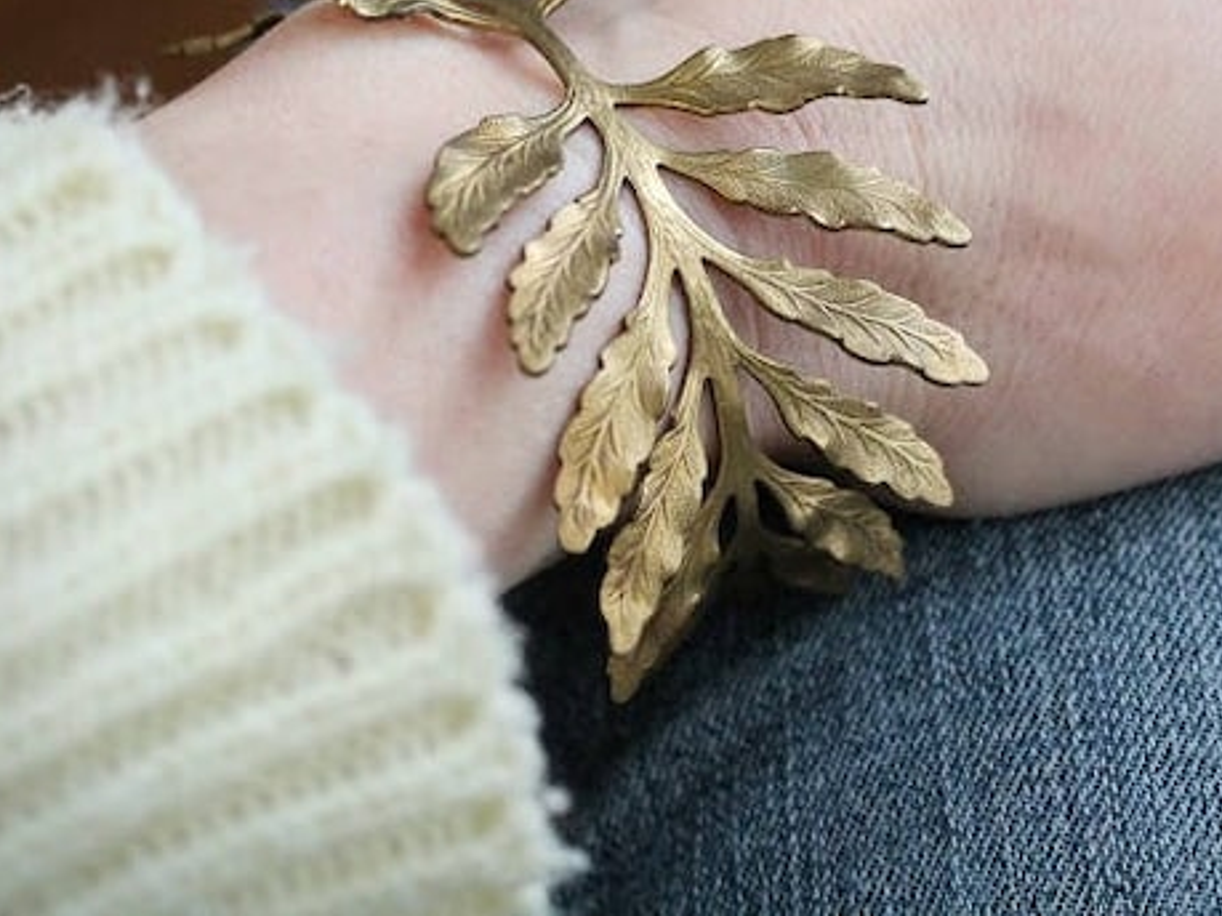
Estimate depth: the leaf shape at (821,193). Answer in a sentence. The camera's distance to the leaf shape at (821,193) comes out to 0.290m.
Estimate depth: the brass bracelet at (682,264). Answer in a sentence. The camera's distance to the brass bracelet at (682,264) comes out to 0.288m.
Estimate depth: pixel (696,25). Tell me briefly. The camera's distance to pixel (696,25) comes out to 0.310m.
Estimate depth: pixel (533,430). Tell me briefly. The camera's distance to pixel (533,430) comes out to 0.286m.
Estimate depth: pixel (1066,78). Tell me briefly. The camera's distance to pixel (1066,78) comes out to 0.307m.
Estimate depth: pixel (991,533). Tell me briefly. The camera's distance to pixel (991,533) comes out to 0.310m.
